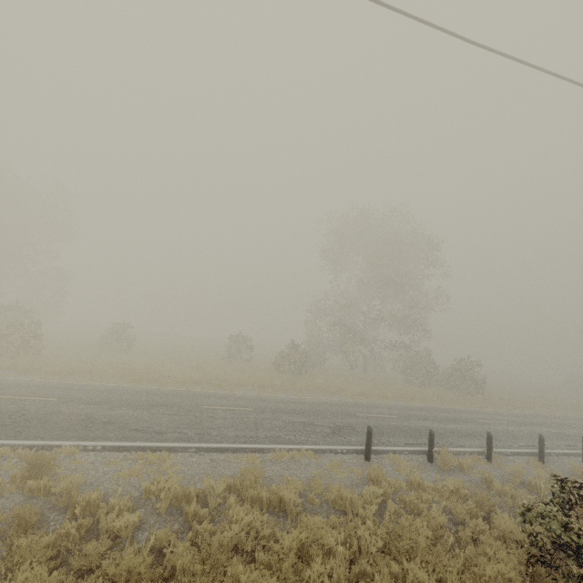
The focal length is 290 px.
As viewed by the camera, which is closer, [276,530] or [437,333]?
[276,530]

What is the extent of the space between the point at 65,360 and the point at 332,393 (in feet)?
59.6

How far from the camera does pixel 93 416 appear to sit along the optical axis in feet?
31.8

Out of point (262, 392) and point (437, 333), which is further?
point (437, 333)

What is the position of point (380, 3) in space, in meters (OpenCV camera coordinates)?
(1.86, -6.03, 6.09)

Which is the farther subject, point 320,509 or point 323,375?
point 323,375

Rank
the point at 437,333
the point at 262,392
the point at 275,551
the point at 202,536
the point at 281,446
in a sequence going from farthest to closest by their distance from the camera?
the point at 437,333, the point at 262,392, the point at 281,446, the point at 202,536, the point at 275,551

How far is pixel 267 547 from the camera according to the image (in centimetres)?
516

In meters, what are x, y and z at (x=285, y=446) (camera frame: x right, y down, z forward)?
(-0.19, 5.04, 9.46)

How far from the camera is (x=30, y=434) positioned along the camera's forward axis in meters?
8.02

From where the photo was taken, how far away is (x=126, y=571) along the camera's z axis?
4.29 metres

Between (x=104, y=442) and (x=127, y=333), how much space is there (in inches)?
832

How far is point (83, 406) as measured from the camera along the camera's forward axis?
34.3 feet

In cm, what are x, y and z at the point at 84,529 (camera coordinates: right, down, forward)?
(-355, 409, 500)

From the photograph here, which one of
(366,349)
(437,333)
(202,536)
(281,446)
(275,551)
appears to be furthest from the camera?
(437,333)

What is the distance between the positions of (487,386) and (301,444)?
33710 millimetres

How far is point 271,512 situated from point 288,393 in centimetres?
1252

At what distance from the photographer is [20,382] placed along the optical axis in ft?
42.0

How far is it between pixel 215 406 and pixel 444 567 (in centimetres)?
940

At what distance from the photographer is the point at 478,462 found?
1054 centimetres
